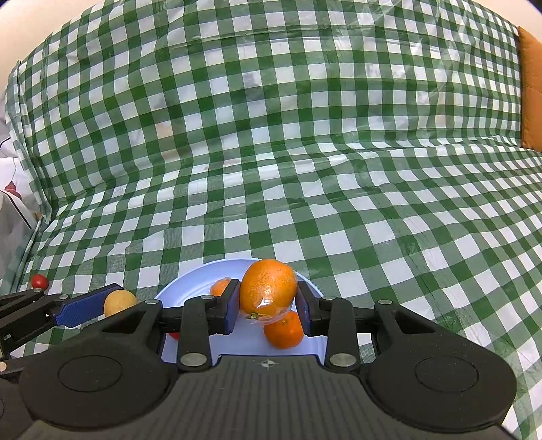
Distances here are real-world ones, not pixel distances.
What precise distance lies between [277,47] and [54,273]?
56.1 cm

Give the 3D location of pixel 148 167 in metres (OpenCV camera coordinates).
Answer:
(-0.240, -0.119, 0.463)

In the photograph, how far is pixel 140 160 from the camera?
45.4cm

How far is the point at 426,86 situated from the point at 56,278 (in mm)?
804

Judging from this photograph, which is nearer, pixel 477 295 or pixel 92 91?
pixel 477 295

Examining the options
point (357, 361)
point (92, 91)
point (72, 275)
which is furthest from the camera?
point (92, 91)

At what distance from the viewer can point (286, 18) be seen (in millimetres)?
351

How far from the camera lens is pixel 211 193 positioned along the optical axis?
408mm

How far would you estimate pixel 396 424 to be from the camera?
0.03m

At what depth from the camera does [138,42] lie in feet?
1.10

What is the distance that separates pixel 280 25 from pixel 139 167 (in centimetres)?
39.0

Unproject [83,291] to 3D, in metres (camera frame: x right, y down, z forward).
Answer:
(-0.265, 0.094, 0.285)

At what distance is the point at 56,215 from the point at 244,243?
0.47 meters

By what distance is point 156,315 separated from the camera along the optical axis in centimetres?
8.1

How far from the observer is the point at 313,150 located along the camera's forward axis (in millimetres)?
459

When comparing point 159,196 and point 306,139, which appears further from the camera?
point 306,139

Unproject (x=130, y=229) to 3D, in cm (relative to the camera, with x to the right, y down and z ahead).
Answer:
(-22.1, 0.6, 36.8)

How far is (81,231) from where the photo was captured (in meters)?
0.38

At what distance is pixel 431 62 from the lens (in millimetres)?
386

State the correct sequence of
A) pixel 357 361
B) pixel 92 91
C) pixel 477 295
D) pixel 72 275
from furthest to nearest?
1. pixel 92 91
2. pixel 72 275
3. pixel 477 295
4. pixel 357 361

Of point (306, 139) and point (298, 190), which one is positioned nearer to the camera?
point (298, 190)

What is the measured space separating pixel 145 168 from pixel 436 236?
0.52 meters

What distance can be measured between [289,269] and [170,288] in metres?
0.17
